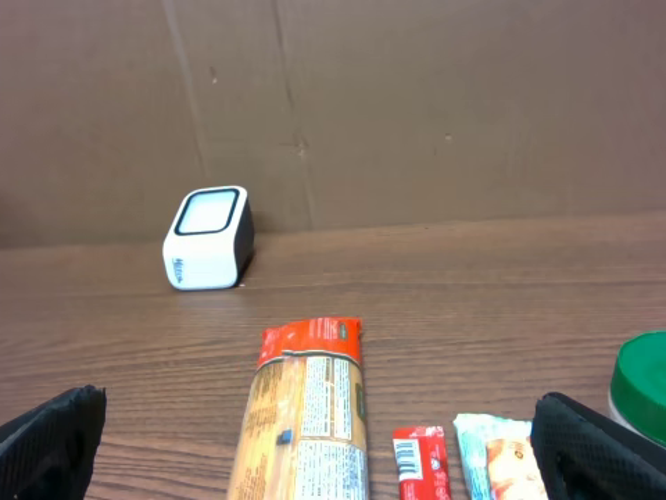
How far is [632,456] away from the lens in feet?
0.221

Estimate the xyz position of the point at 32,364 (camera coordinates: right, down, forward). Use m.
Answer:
(-0.303, 0.116, 0.442)

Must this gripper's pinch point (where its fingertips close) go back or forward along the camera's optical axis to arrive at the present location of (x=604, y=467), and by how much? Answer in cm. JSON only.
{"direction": "back", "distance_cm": 2.2}

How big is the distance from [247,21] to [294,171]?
0.194m

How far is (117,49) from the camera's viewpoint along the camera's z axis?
586mm

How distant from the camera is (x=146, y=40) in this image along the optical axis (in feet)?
1.884

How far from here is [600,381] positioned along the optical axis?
0.329 metres

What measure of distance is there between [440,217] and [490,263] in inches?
5.07

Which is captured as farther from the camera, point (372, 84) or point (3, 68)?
point (3, 68)

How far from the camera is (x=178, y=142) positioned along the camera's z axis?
0.629 m

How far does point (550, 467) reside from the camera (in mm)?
89

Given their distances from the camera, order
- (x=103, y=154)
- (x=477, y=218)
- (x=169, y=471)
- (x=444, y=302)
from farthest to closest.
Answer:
(x=103, y=154)
(x=477, y=218)
(x=444, y=302)
(x=169, y=471)

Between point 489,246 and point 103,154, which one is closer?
point 489,246

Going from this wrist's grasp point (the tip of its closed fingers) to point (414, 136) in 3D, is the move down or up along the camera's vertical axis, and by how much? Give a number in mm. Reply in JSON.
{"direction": "up", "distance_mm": 177}

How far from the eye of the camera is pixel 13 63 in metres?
0.620

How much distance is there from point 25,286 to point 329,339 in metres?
0.491

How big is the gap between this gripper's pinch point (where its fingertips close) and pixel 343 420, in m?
0.210

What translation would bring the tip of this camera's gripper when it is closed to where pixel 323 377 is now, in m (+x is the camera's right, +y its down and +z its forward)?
(-0.003, 0.057, 0.230)

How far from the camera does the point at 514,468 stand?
0.740ft

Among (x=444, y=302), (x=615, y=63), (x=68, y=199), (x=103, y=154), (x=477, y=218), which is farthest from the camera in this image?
(x=68, y=199)

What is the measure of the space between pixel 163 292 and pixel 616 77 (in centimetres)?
57.7

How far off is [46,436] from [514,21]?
0.567 m

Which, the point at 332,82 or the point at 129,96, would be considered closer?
the point at 332,82

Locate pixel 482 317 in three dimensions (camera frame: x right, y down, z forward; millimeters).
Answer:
(136, 62, 416)

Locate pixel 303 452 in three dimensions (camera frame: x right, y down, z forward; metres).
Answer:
(-0.018, 0.121, 0.269)

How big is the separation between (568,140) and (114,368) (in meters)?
0.557

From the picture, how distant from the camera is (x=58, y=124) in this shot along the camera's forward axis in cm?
65.0
